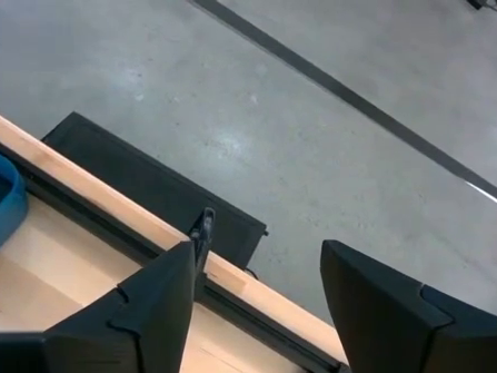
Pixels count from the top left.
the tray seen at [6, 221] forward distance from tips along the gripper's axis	15.0 centimeters
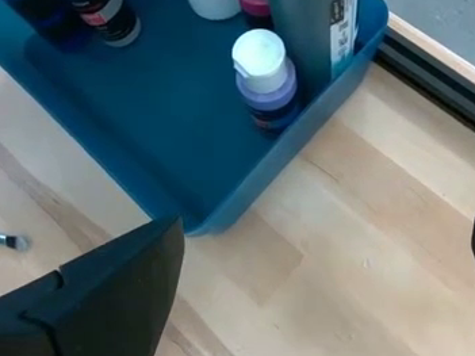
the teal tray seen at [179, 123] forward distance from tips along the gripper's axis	21.8 centimeters
